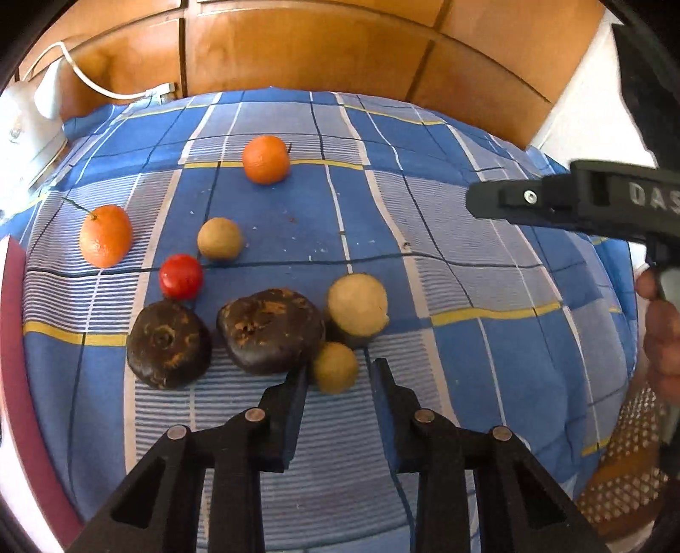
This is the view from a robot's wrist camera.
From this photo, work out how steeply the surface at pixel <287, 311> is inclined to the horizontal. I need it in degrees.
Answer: 18
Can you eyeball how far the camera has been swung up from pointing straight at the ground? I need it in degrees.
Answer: 34
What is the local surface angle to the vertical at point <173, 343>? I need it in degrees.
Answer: 79
